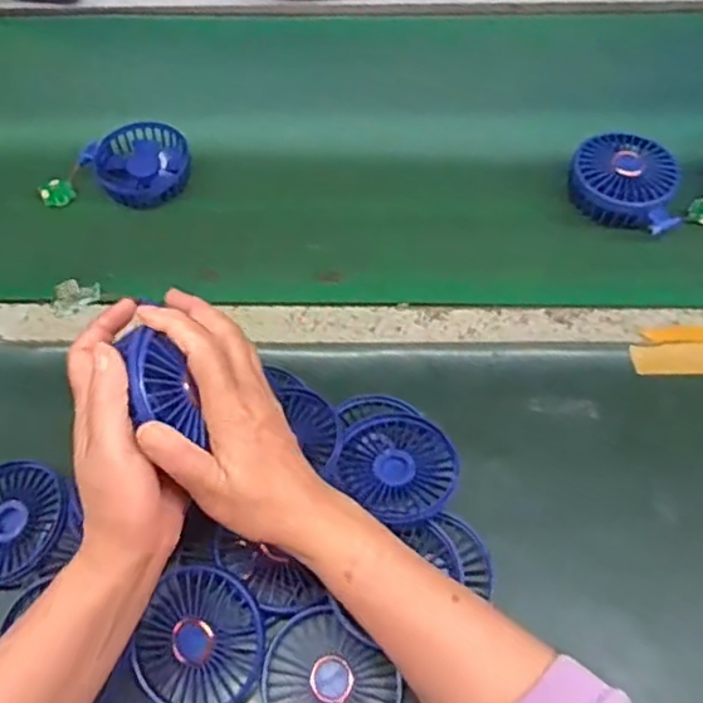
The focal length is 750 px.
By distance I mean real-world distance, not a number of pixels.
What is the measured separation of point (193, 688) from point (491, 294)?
1.309ft

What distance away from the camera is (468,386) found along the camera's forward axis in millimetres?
578

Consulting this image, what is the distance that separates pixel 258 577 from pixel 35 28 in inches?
26.42

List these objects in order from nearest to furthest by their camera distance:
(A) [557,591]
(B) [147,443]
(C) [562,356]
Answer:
1. (B) [147,443]
2. (A) [557,591]
3. (C) [562,356]

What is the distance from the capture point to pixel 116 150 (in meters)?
0.683

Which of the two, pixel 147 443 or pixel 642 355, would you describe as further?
pixel 642 355

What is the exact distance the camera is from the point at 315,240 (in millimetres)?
664

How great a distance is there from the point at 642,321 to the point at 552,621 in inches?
9.58

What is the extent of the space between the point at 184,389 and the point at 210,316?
5.5 centimetres

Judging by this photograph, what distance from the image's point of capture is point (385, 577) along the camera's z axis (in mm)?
425

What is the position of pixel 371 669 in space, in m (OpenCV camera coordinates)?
(0.012, 0.201, 0.494)

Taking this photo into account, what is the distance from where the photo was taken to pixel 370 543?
428 millimetres

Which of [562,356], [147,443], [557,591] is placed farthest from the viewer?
[562,356]

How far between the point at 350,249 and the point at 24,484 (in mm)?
330

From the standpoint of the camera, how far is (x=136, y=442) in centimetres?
38.7

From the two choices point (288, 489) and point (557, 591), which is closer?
point (288, 489)

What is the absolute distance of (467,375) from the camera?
582 mm

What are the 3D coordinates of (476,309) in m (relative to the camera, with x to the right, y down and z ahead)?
(0.101, -0.035, 0.621)

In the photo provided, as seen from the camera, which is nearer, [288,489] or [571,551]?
[288,489]

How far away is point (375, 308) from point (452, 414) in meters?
0.115

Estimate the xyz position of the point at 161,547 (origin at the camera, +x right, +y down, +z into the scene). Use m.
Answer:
(-0.106, 0.108, 0.417)

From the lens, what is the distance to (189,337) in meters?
0.416

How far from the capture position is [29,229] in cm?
66.3
